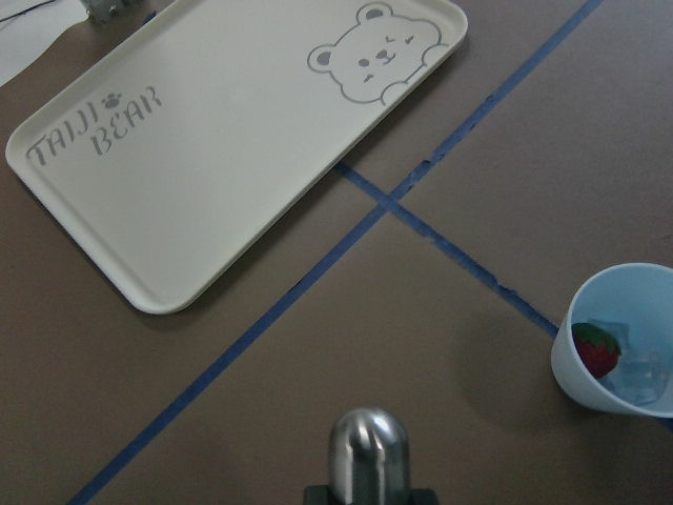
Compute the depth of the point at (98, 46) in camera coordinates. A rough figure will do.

50 cm.

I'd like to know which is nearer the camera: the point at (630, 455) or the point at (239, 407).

The point at (630, 455).

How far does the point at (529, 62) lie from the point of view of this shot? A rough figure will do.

41 cm.

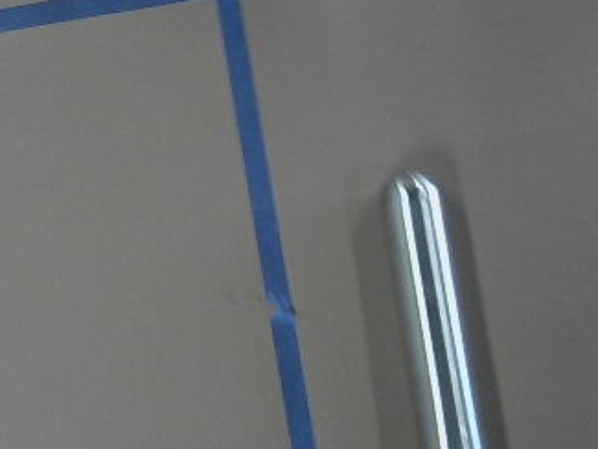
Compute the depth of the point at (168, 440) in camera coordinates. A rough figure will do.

35 cm.

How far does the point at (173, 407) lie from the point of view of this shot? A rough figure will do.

35 cm.

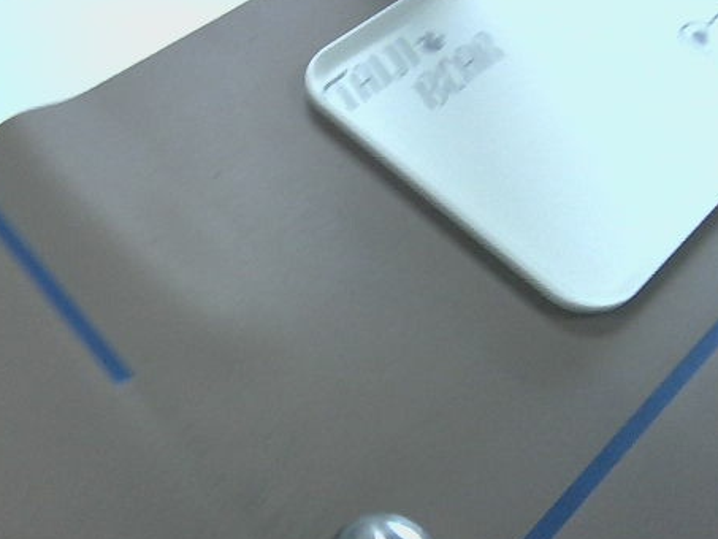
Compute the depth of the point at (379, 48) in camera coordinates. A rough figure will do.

53 cm.

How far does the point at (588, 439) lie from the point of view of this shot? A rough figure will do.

39 cm.

